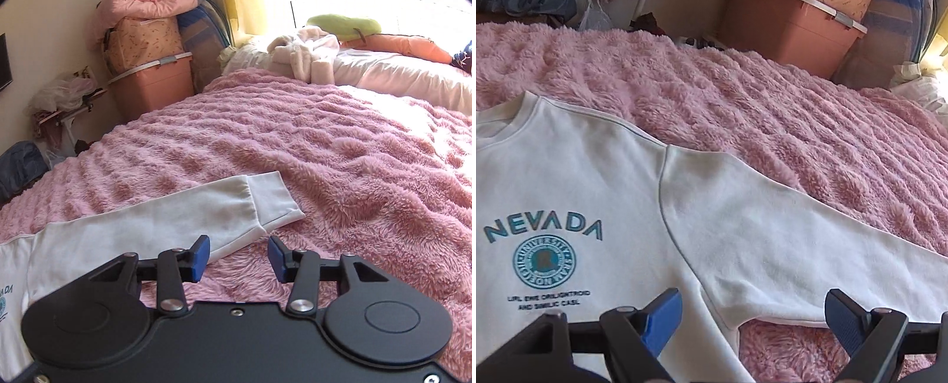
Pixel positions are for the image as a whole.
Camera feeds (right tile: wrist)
Depth order question: does pixel (549, 0) come after the sleeve near (811, 253) going away from the camera? Yes or no?

Yes

distance from camera to pixel (655, 234)? Report lengths in cm.

Maybe 25.5 cm.

Is pixel (782, 197) more distant from the camera than 20 cm? Yes or no?

Yes

How far away from the viewer does pixel (568, 71) sit? Report lengths in cm.

About 41.8 cm.

